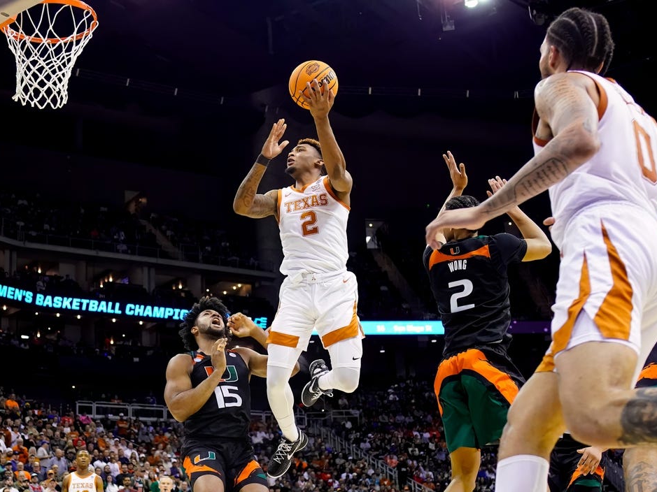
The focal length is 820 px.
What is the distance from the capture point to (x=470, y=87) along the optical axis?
3147cm

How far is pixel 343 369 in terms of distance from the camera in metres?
6.93

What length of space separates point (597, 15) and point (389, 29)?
23803 mm

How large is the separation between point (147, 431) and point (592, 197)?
23318 millimetres

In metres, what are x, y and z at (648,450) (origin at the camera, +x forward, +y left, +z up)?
(4.79, -1.87, -1.19)

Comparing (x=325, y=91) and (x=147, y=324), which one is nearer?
(x=325, y=91)

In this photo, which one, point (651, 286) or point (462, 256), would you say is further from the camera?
point (462, 256)

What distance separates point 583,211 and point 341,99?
28.5m

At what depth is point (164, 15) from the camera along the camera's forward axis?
2808 centimetres

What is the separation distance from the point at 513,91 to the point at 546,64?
90.7 ft

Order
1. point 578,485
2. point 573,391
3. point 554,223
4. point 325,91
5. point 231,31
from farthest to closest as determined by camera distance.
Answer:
point 231,31
point 325,91
point 578,485
point 554,223
point 573,391

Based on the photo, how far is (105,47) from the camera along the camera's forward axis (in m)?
29.1

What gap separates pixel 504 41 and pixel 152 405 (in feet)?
57.0

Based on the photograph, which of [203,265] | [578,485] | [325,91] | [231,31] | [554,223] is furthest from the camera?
[203,265]

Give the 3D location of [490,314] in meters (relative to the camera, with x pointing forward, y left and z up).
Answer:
(5.89, -1.16, -0.49)

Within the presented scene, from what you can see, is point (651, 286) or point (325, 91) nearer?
point (651, 286)

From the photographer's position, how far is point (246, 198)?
7.32 meters

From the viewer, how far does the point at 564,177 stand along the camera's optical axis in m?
3.41

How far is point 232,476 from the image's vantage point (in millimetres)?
6627

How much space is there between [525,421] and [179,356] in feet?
14.5

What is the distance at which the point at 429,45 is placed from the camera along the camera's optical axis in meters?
29.7

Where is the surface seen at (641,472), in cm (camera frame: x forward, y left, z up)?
(472, -180, -130)

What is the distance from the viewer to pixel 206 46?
30.1 meters
